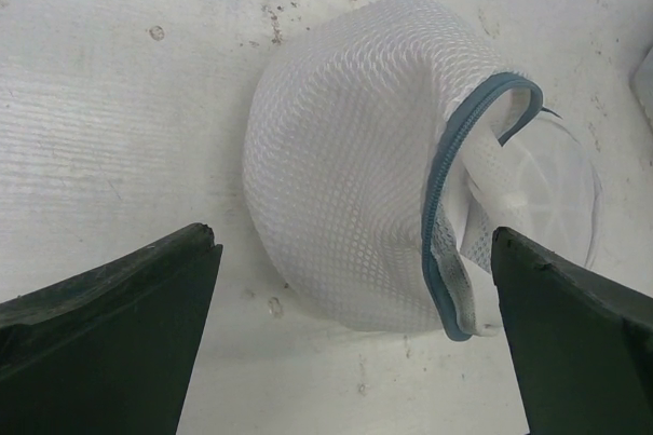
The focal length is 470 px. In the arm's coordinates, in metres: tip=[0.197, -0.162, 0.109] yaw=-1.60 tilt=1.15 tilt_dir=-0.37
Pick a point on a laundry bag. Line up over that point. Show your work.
Laundry bag: pixel (409, 153)
Spot straight below the gripper: (274, 238)
Gap right in the picture ≈ 0.017 m
Gap up in the picture ≈ 0.027 m
Picture right, in the arm's axes = (cos(yaw), sin(yaw)) = (cos(-1.60), sin(-1.60)) = (-0.029, -1.000)
Picture up, in the arm's axes = (-sin(yaw), cos(yaw)) = (1.000, -0.029)
Move = gap right · picture right + gap up · picture up = 0.017 · (-0.029, -1.000) + 0.027 · (1.000, -0.029) = (0.027, -0.018) m
New position = tip + move = (0.197, -0.162) + (0.027, -0.018) = (0.224, -0.180) m
Distance to move = √(0.027² + (-0.018)²) = 0.032 m
Lined up to begin with (within 0.02 m)? 0.032 ≥ 0.02, so no
